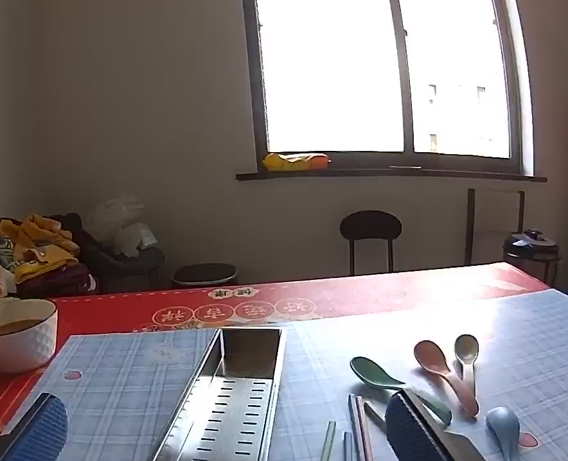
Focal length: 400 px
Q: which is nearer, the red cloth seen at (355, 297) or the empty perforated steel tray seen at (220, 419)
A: empty perforated steel tray
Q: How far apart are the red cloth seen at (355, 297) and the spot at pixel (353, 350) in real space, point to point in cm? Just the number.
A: 21.1
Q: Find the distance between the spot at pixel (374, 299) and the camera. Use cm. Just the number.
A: 72.4
